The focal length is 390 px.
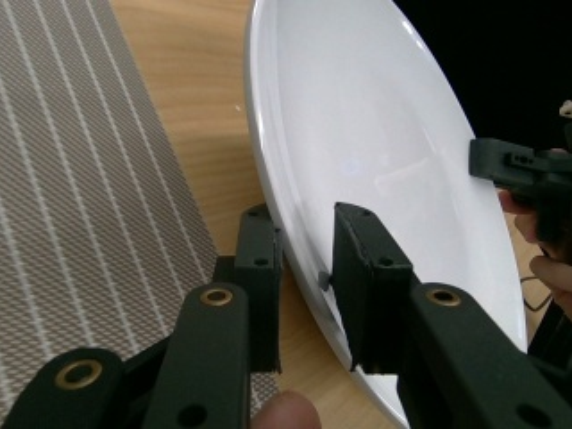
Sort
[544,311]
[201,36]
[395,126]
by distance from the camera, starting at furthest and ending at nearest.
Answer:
[544,311]
[201,36]
[395,126]

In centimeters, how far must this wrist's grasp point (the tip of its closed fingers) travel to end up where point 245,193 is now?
9.6

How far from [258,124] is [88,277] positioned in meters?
0.084

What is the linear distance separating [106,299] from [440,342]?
115 millimetres

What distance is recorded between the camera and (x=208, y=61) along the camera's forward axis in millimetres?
232

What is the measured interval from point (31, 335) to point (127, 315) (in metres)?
0.030

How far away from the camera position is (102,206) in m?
0.148

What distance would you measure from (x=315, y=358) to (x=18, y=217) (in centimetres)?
14.0

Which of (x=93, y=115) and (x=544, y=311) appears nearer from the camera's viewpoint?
(x=93, y=115)

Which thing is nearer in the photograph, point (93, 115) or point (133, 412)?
point (133, 412)

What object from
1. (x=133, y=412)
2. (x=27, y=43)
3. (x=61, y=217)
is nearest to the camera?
(x=133, y=412)

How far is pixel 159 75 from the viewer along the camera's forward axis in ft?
0.657

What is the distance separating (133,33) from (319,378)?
0.654 ft

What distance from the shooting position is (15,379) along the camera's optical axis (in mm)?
108

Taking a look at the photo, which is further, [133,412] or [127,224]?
[127,224]

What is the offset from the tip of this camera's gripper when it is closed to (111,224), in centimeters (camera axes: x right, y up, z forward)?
(-7.3, 0.4, 3.4)

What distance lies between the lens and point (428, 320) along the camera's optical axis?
0.065 m

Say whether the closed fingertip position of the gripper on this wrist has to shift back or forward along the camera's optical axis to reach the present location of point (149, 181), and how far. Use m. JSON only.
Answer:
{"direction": "forward", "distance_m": 0.053}

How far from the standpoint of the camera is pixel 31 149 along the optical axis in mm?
139

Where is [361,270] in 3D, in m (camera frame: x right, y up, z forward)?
(0.015, -0.011, 0.078)

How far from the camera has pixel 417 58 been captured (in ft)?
0.757

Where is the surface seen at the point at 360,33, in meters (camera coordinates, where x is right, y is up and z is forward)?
(0.039, 0.095, 0.204)

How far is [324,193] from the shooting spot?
0.150 meters

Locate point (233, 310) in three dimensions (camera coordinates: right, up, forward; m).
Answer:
(-0.009, -0.016, 0.066)

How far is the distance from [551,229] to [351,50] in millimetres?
182

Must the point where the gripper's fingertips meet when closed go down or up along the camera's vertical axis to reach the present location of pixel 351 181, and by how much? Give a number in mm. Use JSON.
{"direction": "up", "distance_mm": 22}

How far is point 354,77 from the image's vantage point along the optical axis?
19.9 cm
